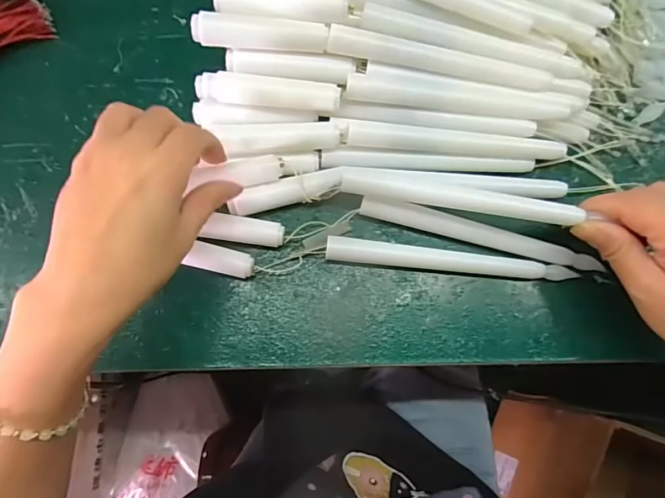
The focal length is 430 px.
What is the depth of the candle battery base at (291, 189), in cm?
30.0
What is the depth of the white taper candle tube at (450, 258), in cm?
30.3
